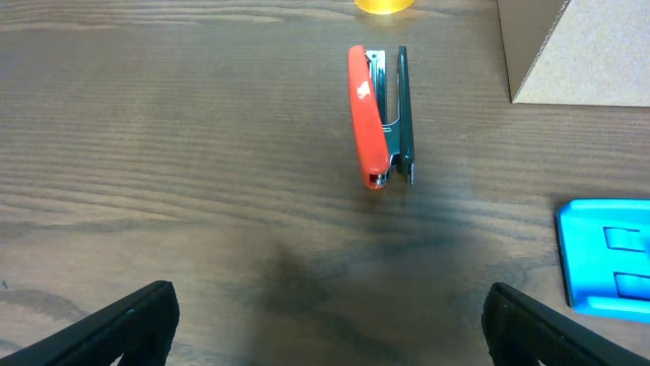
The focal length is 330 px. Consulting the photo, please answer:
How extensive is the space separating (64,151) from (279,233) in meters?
0.179

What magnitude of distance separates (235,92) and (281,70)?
0.039 metres

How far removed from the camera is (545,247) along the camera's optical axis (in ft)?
0.555

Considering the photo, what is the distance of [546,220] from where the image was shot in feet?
0.576

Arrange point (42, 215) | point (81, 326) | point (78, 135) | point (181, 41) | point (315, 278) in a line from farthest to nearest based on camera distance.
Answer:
point (181, 41)
point (78, 135)
point (42, 215)
point (315, 278)
point (81, 326)

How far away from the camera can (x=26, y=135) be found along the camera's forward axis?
0.250 m

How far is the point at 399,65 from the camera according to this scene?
22.0 centimetres

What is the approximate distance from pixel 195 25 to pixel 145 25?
0.165ft

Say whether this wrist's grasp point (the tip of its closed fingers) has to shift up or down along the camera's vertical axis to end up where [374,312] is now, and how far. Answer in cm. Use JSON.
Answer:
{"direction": "down", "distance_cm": 3.1}

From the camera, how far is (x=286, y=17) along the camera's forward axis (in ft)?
0.910

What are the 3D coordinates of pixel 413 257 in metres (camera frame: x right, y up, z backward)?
(0.046, -0.039, -0.175)

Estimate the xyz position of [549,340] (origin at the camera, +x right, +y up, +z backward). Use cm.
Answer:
(4.8, -3.3, -7.0)

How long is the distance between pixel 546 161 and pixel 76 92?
34.7cm

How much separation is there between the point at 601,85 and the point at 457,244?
125 mm

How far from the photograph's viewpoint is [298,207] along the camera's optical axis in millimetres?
196

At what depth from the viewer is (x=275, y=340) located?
0.538 feet

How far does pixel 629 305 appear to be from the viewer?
5.56 inches

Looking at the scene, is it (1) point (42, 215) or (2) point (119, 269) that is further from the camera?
(1) point (42, 215)

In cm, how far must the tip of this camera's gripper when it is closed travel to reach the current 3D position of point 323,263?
8.4

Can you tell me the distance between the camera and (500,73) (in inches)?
8.83

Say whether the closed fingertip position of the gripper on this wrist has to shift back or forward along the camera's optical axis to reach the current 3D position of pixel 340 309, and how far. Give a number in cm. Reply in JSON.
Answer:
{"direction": "forward", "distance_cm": 7.2}

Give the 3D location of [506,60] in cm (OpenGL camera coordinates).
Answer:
(12.4, 8.5, -22.7)

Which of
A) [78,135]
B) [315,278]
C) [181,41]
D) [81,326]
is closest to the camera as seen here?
[81,326]

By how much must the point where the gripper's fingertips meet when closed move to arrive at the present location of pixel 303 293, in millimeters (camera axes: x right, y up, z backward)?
(-12, -24, -78)

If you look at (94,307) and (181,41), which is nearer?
(94,307)

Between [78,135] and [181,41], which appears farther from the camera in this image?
[181,41]

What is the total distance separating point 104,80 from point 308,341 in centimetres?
26.1
